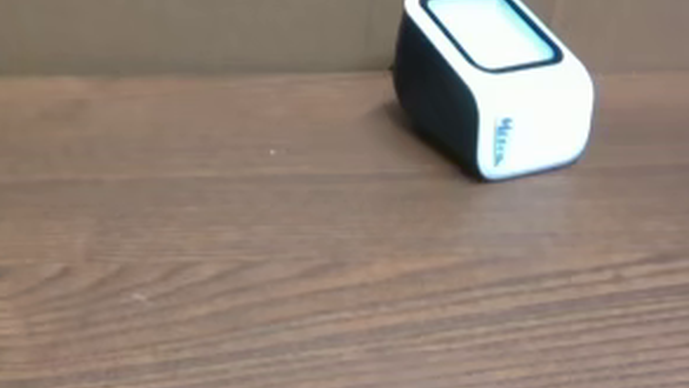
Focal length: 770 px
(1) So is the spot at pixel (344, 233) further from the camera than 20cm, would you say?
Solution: yes
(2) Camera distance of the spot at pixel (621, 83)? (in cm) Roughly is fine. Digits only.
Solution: 67
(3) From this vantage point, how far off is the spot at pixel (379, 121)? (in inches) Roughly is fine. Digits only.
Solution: 22
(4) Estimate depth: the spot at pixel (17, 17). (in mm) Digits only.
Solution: 571
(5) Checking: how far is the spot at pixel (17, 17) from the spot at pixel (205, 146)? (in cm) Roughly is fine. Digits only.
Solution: 21
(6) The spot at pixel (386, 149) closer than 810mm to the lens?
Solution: yes
